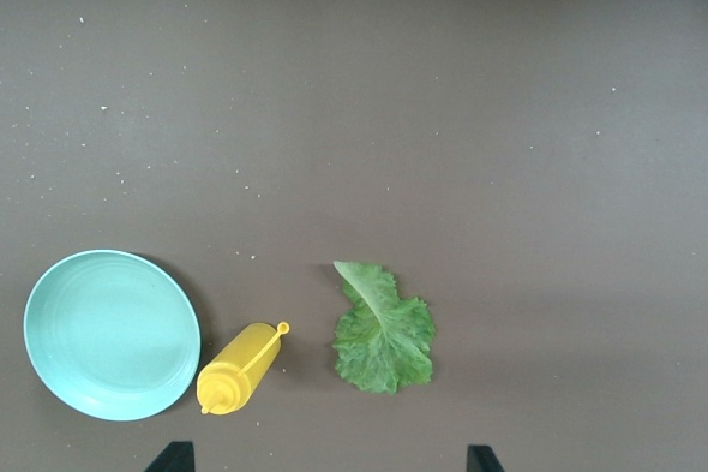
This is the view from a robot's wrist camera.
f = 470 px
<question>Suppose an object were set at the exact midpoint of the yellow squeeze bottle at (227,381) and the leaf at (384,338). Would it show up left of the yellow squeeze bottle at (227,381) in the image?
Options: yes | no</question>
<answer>no</answer>
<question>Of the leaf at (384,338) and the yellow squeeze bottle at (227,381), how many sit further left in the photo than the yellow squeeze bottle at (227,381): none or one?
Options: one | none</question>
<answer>none</answer>
